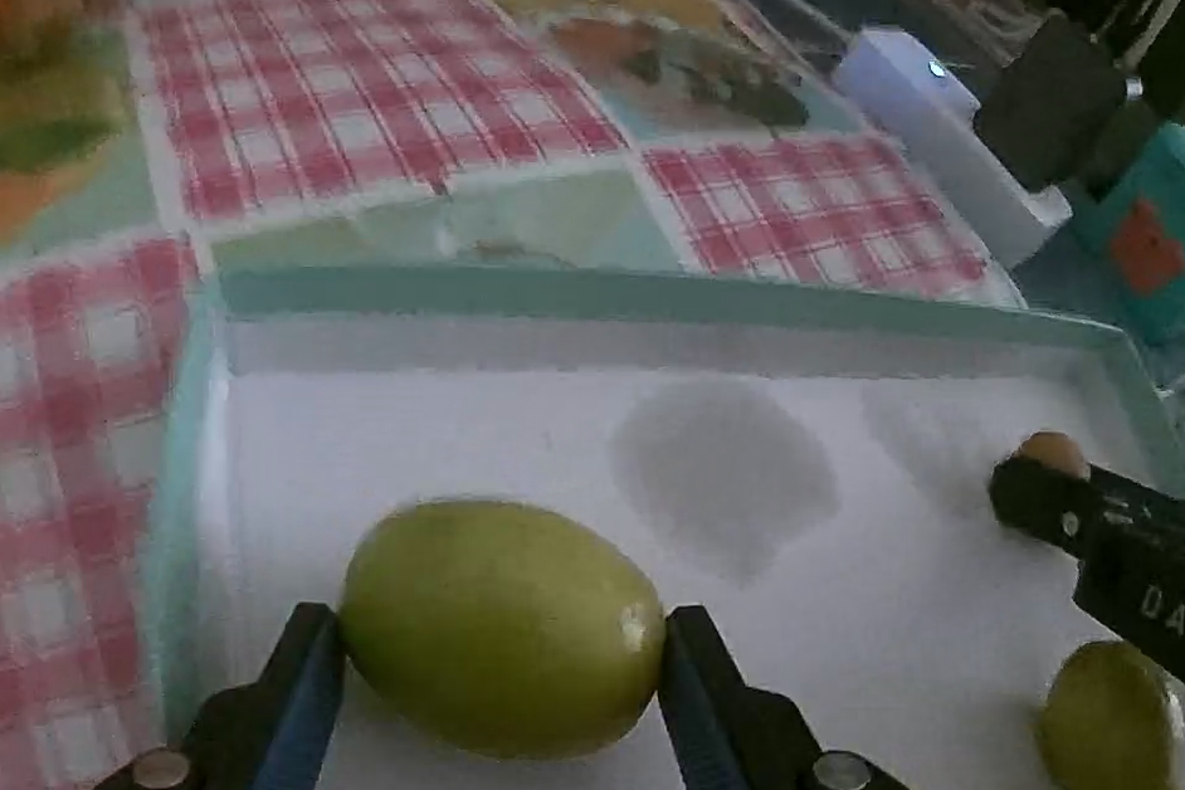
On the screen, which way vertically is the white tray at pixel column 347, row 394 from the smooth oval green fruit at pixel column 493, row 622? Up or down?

Up.

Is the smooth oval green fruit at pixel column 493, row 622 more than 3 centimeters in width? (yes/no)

Yes.

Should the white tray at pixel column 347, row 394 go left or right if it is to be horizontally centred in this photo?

Right.

